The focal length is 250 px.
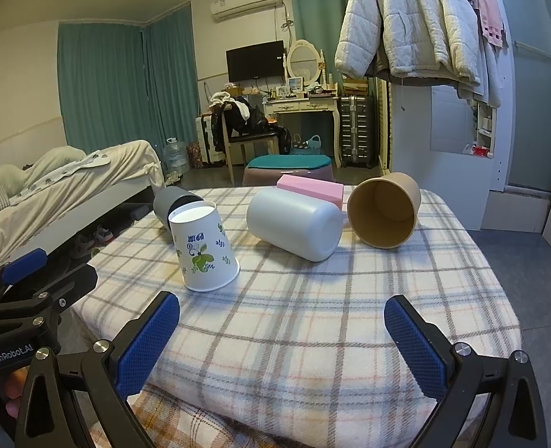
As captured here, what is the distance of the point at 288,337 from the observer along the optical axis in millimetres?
192

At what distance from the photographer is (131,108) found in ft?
9.581

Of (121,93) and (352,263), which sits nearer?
(352,263)

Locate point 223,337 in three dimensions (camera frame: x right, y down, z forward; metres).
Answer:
(-0.046, 0.100, 0.199)

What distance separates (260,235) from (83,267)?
21.1 cm

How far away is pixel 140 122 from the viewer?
123.40 inches

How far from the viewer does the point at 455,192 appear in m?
1.063

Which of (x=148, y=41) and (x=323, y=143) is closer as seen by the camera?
(x=323, y=143)

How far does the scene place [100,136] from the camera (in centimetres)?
253.2

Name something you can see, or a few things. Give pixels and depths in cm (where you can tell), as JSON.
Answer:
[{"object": "white cup", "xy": [295, 223], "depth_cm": 25.8}, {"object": "grey cup", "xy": [171, 203]}, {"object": "pink box", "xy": [311, 189]}, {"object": "brown paper cup", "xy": [383, 209], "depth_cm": 33.3}, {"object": "plaid cloth", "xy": [323, 315], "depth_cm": 20.9}]

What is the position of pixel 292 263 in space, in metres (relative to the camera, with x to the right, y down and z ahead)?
(0.019, 0.046, 0.285)

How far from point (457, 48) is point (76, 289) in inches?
46.25

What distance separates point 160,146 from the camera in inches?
136.94

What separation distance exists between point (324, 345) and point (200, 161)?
3103 millimetres

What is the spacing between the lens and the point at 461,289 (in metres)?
0.197

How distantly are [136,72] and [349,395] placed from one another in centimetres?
422.1

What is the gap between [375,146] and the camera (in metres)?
2.206

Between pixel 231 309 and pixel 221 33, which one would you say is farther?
pixel 221 33
